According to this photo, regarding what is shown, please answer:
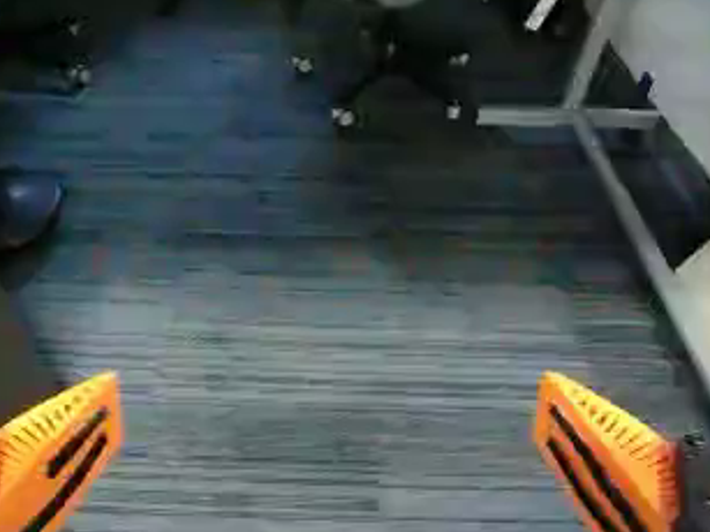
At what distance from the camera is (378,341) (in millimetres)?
1199

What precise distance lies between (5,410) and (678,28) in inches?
75.13

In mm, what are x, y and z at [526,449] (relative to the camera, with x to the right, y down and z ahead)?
(315, 341, 1057)

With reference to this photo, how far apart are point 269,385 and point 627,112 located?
52.77 inches

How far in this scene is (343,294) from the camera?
1276 mm

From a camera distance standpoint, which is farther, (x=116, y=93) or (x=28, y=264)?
(x=116, y=93)

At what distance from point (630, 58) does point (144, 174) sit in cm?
163.0

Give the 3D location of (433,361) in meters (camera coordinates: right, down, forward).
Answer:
(0.161, 0.199, 1.174)

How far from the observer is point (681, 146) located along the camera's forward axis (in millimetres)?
1629

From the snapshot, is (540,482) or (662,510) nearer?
(662,510)

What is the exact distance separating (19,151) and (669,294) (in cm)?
173.3

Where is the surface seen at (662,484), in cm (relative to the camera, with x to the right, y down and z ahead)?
(7.0, 5.0, 13.2)

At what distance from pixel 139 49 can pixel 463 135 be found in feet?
4.073

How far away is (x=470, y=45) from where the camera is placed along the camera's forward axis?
2.165 m

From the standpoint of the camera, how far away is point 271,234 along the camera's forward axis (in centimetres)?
139.5

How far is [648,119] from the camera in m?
1.702

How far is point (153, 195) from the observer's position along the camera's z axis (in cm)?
147.0

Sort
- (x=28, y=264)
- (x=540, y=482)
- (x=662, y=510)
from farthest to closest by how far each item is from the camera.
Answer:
1. (x=28, y=264)
2. (x=540, y=482)
3. (x=662, y=510)

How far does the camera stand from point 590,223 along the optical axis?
1.493 meters

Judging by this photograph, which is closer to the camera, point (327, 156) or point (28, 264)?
point (28, 264)

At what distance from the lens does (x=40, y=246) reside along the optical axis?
130.8 cm

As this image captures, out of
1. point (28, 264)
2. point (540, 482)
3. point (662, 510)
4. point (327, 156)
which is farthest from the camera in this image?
point (327, 156)

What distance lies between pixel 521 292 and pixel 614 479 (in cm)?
121.7
